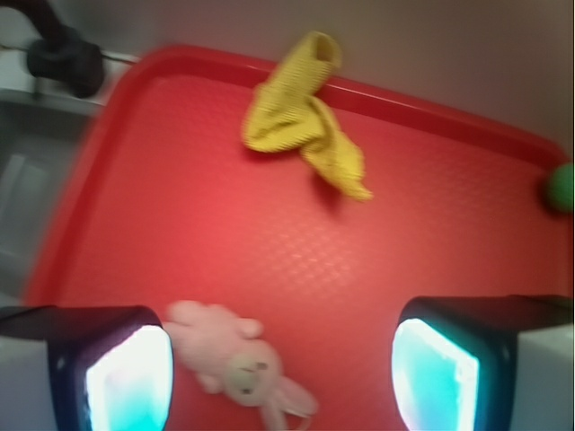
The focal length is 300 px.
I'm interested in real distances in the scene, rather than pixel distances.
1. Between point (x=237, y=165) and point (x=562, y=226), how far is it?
Approximately 27.9 cm
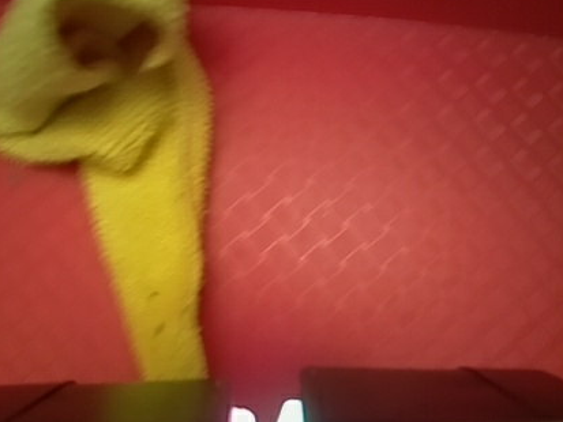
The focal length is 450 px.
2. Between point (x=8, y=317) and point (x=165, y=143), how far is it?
Approximately 7.3 cm
